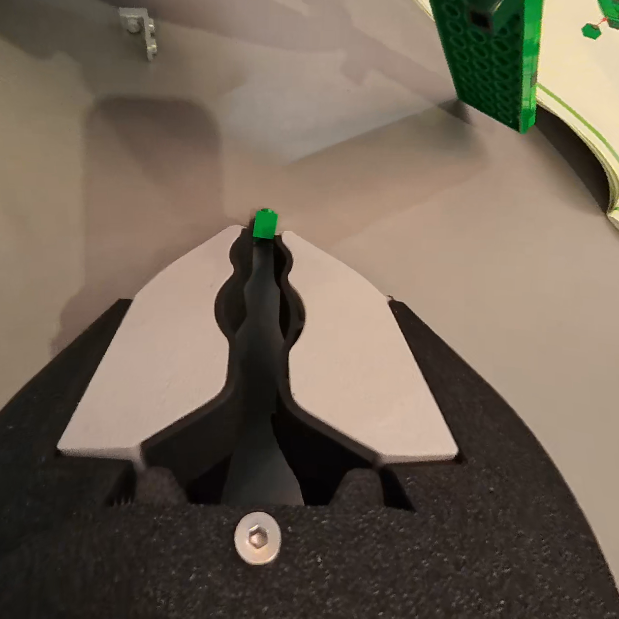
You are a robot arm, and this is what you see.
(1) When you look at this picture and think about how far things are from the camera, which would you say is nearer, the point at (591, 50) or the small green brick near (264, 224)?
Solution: small green brick near (264, 224)
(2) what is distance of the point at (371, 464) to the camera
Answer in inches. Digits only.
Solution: 3
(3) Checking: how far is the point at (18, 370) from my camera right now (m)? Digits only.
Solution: 0.12
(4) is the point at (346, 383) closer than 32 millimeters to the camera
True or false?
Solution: False
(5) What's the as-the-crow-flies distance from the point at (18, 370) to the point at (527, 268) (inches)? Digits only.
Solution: 8
